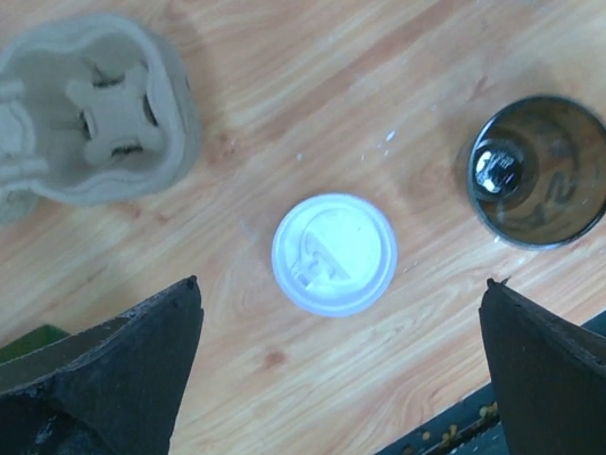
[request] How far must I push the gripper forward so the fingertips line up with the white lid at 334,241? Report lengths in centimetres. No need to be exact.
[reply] 15 centimetres in the pointing direction.
